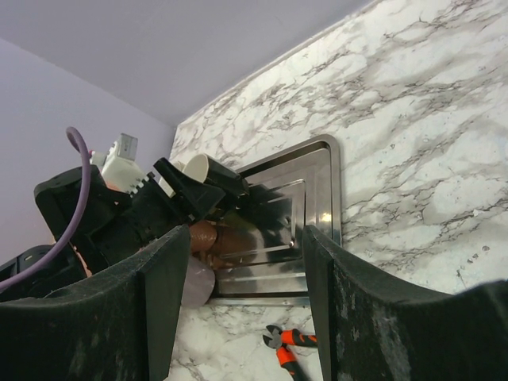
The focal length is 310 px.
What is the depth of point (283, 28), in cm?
63.0
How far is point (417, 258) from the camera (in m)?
0.342
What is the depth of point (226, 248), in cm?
58.2
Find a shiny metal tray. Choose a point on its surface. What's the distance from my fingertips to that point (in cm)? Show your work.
Where the fingertips would meet: pixel (244, 233), depth ≈ 14.9 cm
Shiny metal tray: pixel (295, 182), depth ≈ 51.5 cm
Forward = object depth - fingertip depth = 51.5 - 14.9 = 36.6 cm
Right of the fingertips ≈ 7.1 cm
Down from the fingertips ≈ -3.6 cm
Straight-line distance = √(forward² + right² + down²) = √(36.6² + 7.1² + (-3.6)²) = 37.5 cm
